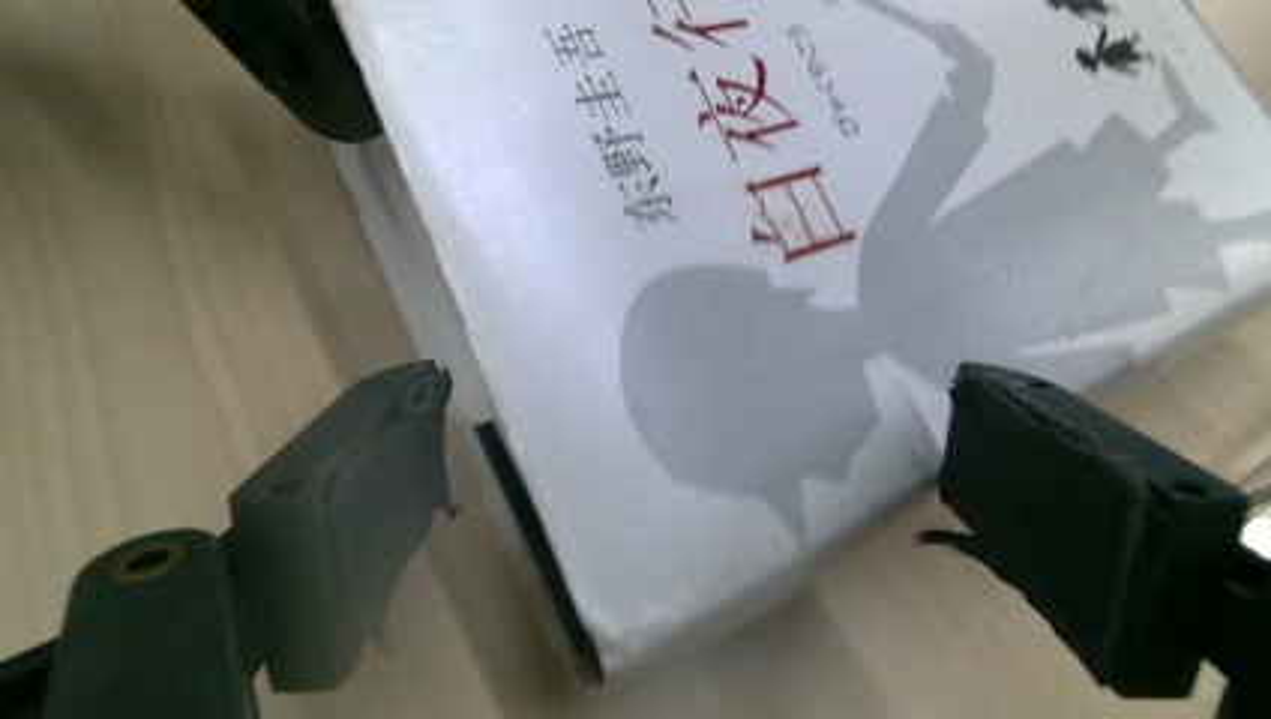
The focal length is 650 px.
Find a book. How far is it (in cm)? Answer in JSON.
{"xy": [738, 208], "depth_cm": 10.7}
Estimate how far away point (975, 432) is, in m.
0.084
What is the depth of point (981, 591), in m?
0.133
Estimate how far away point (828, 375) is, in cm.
10.4
